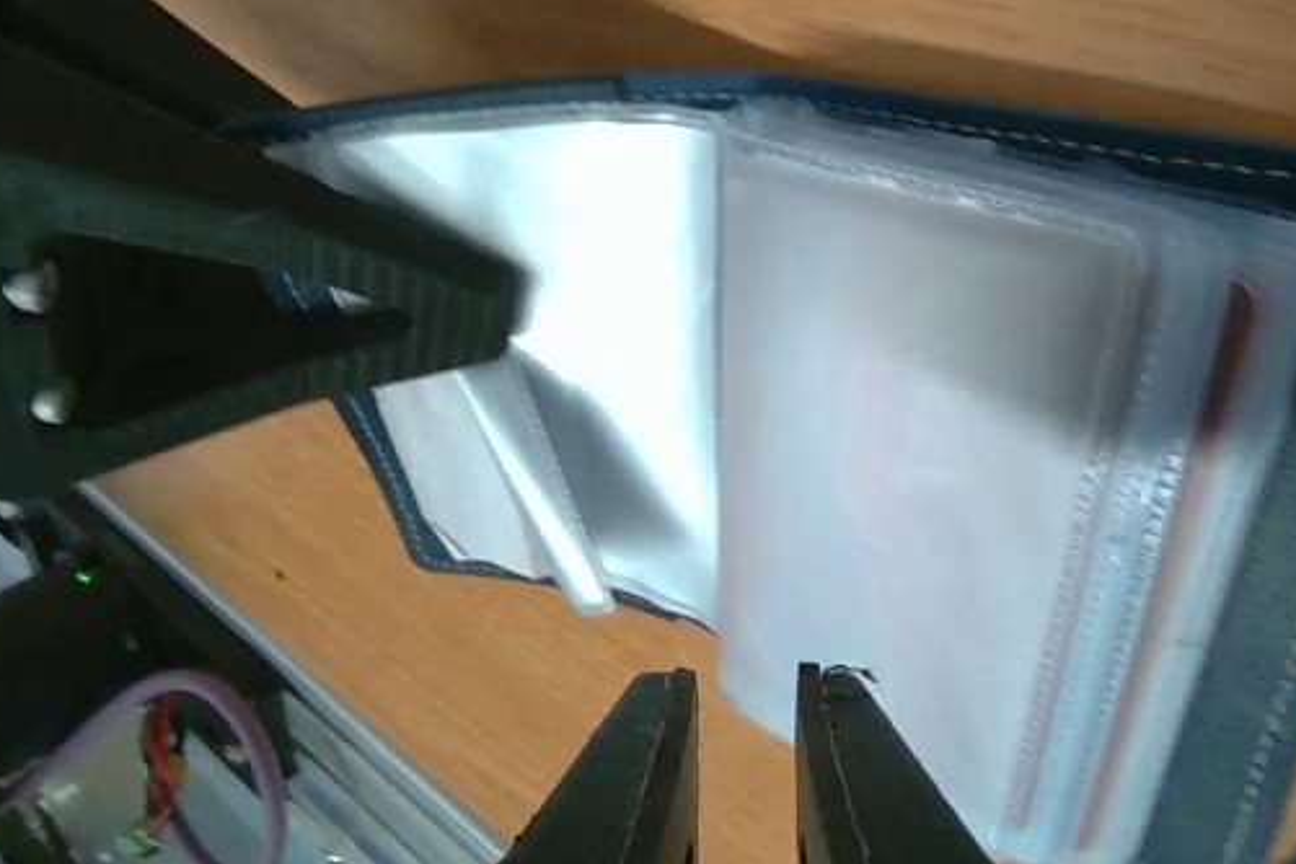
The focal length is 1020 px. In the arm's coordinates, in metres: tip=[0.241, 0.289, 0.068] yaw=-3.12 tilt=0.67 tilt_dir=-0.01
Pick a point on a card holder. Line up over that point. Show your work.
Card holder: at (1292, 640)
Going straight down, the gripper lands at: (957, 527)
Gap right in the image ≈ 0.037 m
Gap up in the image ≈ -0.006 m
Image right, in the arm's axes = (cos(yaw), sin(yaw)) = (cos(-3.12), sin(-3.12)) = (-1.000, -0.022)
Image up, in the arm's axes = (-sin(yaw), cos(yaw)) = (0.022, -1.000)
Move = gap right * image right + gap up * image up = 0.037 * (-1.000, -0.022) + (-0.006) * (0.022, -1.000) = (-0.037, 0.005) m
New position = tip + move = (0.241, 0.289) + (-0.037, 0.005) = (0.204, 0.294) m
Length of the move = sqrt((-0.037)^2 + 0.005^2) = 0.037 m
Already lined up (within 0.02 m)? 0.037 >= 0.02, so no
